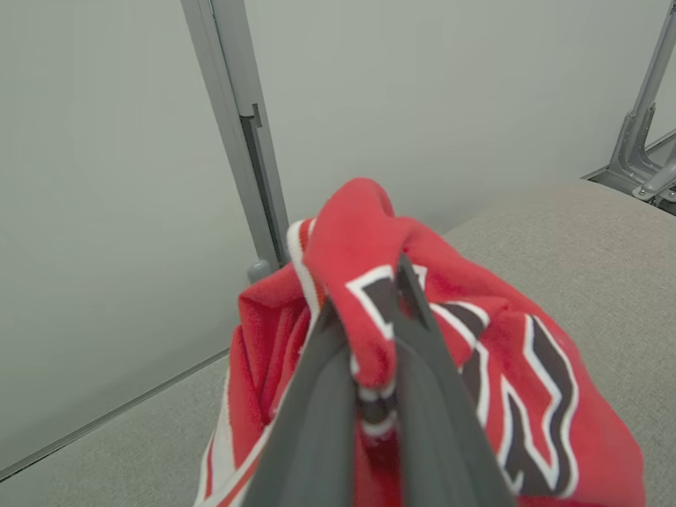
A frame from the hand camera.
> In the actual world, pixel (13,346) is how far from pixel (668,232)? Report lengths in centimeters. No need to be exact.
76 centimeters
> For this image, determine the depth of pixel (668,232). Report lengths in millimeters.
522 millimeters
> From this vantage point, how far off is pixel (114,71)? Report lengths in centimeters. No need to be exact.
36 centimeters
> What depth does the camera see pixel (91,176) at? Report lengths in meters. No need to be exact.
0.39 meters
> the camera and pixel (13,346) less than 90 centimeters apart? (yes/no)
yes
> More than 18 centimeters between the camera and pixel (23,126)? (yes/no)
yes
